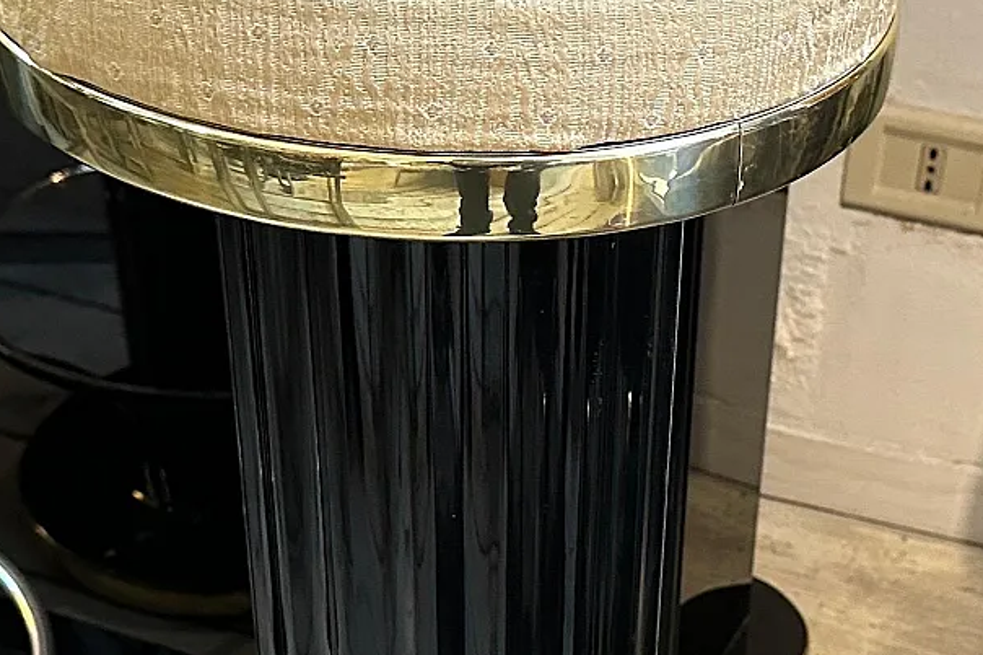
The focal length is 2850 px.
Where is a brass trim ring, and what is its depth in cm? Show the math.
Pixel: (438, 180)
Edge pixels: (13, 109), (838, 153)
Size in pixels = sqrt((838 - 13)**2 + (153 - 109)**2) = 826 px
Real size ~ 34.4 cm
Distance = focal length * real size / size in pixels = 2850 * 34.4 / 826 = 118.7 cm
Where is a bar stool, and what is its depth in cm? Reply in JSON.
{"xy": [453, 531], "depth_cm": 136.6}
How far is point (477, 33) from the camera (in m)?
1.141
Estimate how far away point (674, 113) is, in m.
1.181
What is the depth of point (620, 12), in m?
1.152
